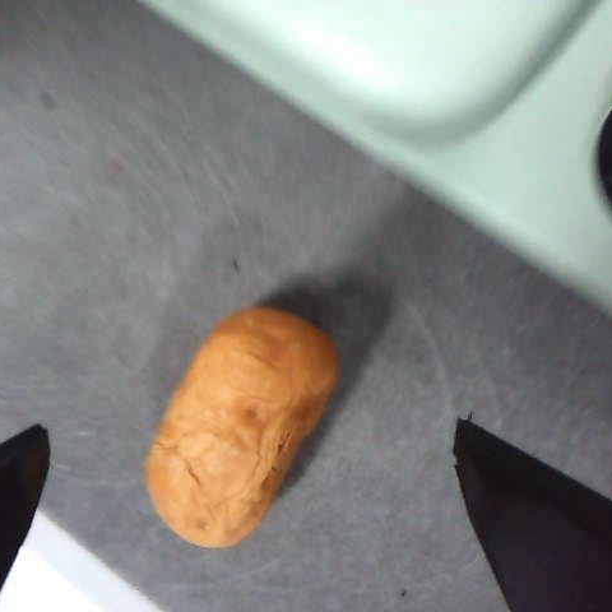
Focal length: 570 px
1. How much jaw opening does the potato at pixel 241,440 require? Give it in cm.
4.6 centimetres
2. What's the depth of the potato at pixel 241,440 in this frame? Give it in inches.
7.4 inches
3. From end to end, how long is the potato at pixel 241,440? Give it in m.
0.088 metres
